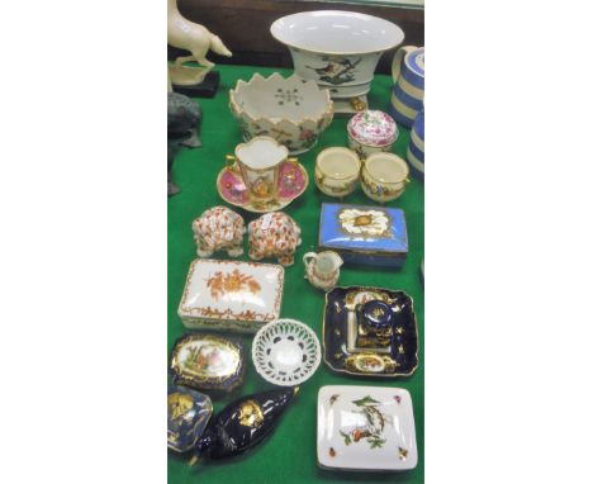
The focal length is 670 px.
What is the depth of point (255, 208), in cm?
89.2
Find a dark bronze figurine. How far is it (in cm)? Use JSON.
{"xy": [180, 131], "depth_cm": 96.3}
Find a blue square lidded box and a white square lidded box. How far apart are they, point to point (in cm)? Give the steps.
Blue square lidded box: pixel (365, 233), depth ≈ 85.4 cm
White square lidded box: pixel (231, 295), depth ≈ 77.9 cm
Gap in the image plane ≈ 17.9 cm
Depth gap = 85.4 - 77.9 = 7.5 cm
Total distance = sqrt(gap in the image plane^2 + depth gap^2) = sqrt(17.9^2 + 7.5^2) = 19.4 cm
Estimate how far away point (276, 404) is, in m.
0.721
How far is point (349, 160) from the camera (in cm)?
95.5
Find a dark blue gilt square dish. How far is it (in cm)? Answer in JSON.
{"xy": [370, 332], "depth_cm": 75.9}
